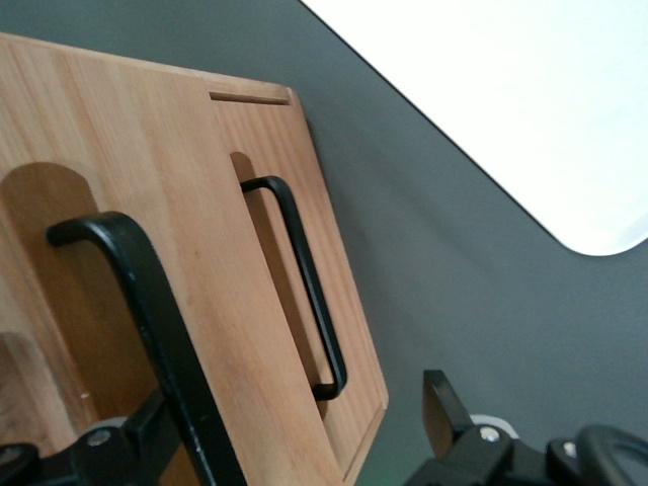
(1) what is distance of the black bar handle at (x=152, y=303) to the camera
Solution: 119 mm
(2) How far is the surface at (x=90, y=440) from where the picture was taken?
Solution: 95 mm
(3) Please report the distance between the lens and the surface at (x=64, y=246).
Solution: 136 mm
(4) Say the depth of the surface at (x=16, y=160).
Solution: 130 mm
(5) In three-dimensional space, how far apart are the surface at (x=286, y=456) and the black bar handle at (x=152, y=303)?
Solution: 136 mm
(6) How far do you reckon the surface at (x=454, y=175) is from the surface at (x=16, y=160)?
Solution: 299 mm
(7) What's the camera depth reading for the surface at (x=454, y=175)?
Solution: 337 mm
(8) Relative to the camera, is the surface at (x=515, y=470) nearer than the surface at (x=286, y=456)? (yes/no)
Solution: yes
